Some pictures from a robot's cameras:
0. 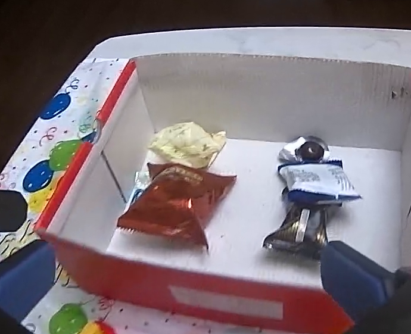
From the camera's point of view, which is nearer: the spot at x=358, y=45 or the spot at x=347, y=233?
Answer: the spot at x=347, y=233
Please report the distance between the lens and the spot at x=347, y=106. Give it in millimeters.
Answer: ~407 mm
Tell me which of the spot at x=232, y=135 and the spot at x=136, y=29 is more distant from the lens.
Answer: the spot at x=136, y=29
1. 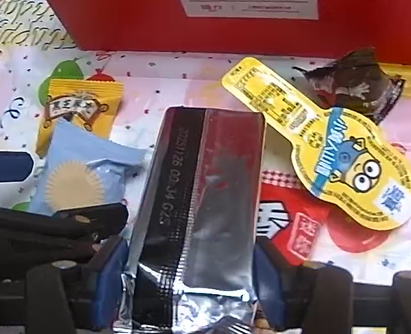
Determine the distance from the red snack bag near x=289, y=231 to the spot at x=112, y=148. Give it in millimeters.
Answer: ~111 mm
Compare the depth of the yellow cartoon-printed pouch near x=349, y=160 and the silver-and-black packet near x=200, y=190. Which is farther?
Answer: the yellow cartoon-printed pouch
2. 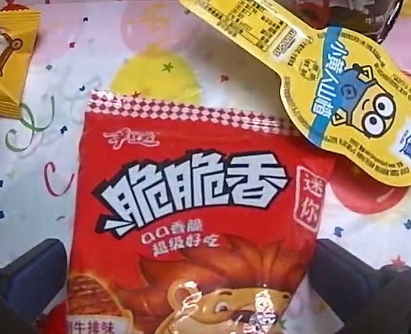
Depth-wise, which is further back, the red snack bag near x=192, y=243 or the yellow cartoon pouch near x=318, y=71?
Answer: the yellow cartoon pouch
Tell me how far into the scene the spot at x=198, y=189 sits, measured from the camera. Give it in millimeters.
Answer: ~142 mm
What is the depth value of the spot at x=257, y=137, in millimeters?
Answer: ~156 mm
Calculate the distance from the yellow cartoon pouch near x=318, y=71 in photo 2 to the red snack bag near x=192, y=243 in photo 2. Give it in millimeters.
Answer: ~81 mm
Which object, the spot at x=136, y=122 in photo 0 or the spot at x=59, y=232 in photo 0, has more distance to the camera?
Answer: the spot at x=136, y=122 in photo 0
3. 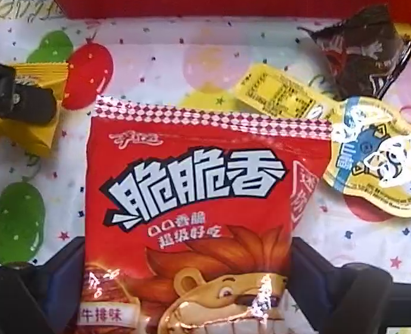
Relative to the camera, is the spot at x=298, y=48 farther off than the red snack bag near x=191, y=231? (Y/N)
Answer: Y
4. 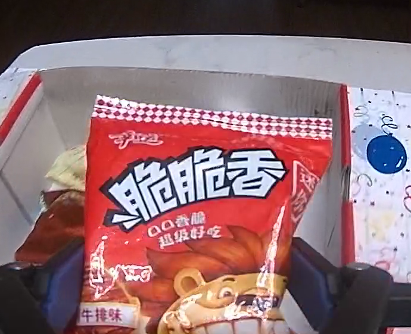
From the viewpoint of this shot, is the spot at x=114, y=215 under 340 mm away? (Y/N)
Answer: Y
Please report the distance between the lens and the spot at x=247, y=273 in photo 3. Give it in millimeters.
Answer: ~128 mm
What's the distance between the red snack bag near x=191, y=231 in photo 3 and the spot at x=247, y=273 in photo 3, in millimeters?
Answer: ~21 mm
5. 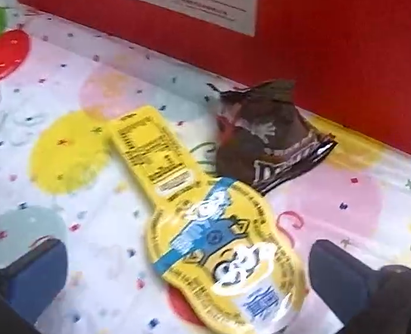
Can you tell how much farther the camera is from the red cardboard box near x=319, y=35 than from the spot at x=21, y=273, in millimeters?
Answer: ~74 mm
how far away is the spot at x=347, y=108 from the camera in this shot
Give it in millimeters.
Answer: ~208 mm
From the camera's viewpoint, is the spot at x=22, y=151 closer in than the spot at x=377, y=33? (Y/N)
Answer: N
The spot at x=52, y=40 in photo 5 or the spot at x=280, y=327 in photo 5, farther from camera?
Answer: the spot at x=52, y=40 in photo 5
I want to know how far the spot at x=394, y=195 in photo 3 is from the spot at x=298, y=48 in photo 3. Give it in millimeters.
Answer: ~104 mm
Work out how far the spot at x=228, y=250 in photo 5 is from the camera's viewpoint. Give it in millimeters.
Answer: ~178 mm
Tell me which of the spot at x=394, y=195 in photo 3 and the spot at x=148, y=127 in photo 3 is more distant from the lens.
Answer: the spot at x=394, y=195 in photo 3
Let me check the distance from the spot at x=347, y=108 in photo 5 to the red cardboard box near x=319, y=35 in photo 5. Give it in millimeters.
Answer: ~44 mm
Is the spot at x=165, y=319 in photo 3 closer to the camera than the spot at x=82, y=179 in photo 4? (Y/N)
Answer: Y
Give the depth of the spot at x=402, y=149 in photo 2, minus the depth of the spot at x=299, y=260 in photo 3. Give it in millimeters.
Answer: 37 mm
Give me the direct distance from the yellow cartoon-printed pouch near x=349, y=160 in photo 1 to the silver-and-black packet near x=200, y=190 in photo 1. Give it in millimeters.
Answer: ~98 mm
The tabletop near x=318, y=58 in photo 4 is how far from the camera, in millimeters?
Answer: ~535 mm
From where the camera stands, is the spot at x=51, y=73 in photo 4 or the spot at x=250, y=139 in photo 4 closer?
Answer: the spot at x=250, y=139 in photo 4
